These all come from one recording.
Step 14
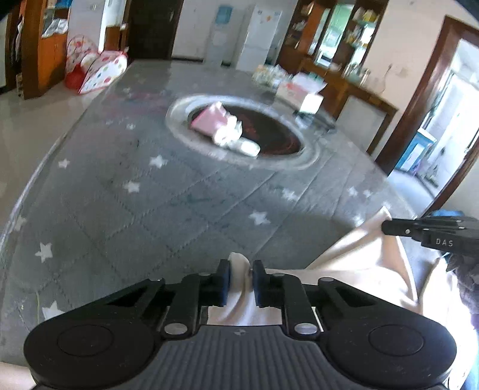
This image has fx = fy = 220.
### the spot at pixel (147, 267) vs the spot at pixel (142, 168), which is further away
The spot at pixel (142, 168).

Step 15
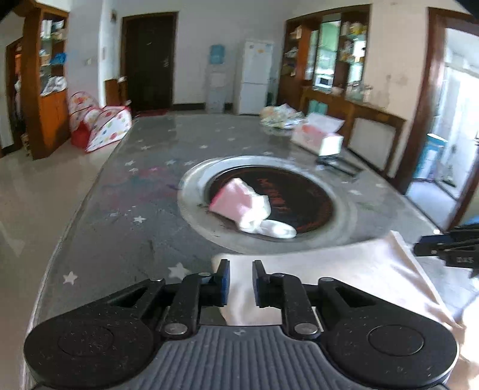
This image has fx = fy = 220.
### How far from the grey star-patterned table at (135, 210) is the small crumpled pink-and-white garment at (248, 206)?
Around 17.5 cm.

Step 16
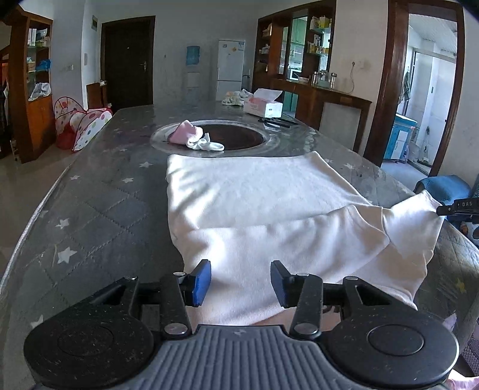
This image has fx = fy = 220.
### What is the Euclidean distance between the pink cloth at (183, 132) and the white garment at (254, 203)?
Around 26.0 cm.

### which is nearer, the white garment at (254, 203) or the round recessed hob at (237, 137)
The white garment.

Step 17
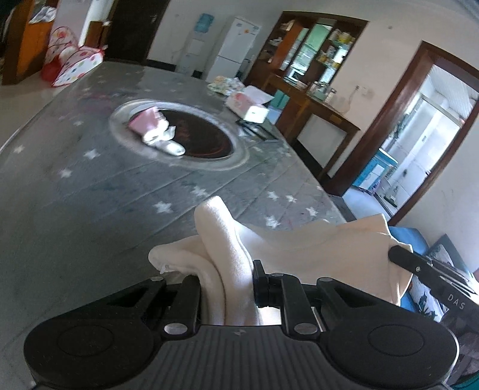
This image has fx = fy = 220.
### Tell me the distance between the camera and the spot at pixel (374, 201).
Around 302.5 cm.

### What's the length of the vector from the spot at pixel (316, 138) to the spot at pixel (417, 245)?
Around 178.6 cm.

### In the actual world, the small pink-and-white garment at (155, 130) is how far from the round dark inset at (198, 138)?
Around 11.6 cm.

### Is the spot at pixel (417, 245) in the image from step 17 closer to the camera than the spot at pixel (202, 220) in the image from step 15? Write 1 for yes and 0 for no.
0

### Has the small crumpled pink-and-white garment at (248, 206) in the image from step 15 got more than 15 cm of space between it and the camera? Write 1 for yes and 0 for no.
1

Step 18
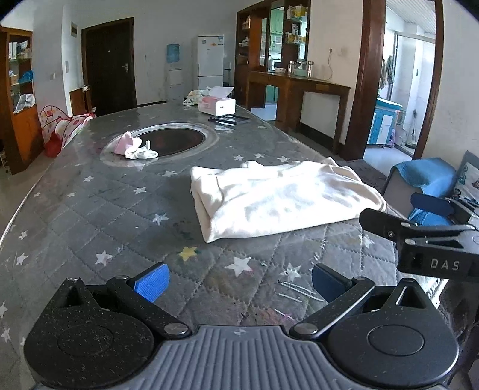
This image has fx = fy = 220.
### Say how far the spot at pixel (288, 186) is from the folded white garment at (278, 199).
Around 4.7 cm.

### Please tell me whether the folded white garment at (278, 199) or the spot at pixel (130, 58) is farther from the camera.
The spot at pixel (130, 58).

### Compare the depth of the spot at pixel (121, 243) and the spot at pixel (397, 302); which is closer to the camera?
The spot at pixel (397, 302).

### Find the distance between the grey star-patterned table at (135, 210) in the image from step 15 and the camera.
Around 31.6 cm.

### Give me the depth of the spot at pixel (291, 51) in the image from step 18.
Around 252.7 cm.

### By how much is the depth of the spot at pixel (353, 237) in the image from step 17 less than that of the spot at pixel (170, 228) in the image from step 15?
8.1 cm.

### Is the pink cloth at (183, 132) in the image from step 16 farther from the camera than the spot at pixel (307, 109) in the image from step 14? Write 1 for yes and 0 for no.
0

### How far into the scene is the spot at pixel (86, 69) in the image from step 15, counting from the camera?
Around 216.5 cm.

